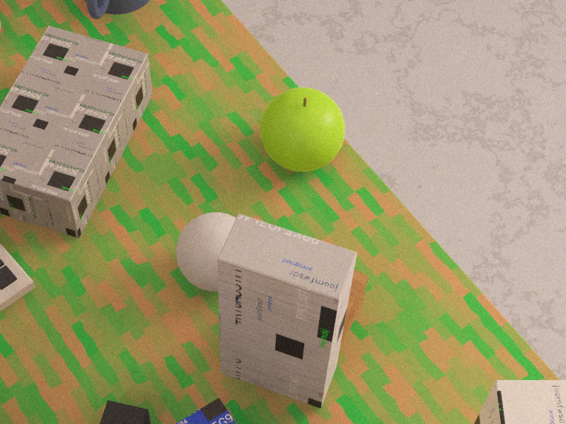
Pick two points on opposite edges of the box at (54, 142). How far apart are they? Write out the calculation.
True size ≈ 18.1 cm
Edges: (16, 218), (106, 41)
Size in the image = sqrt((106 - 16)^2 + (218 - 41)^2) = 199 px
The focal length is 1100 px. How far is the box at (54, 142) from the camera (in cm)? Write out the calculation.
Depth = focal length * true size / size in the image = 1100 * 18.1 / 199 = 100.1 cm
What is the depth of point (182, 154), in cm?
101.8
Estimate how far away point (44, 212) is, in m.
0.945
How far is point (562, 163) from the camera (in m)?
1.983
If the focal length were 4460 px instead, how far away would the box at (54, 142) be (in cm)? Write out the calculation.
Depth = focal length * true size / size in the image = 4460 * 18.1 / 199 = 405.7 cm
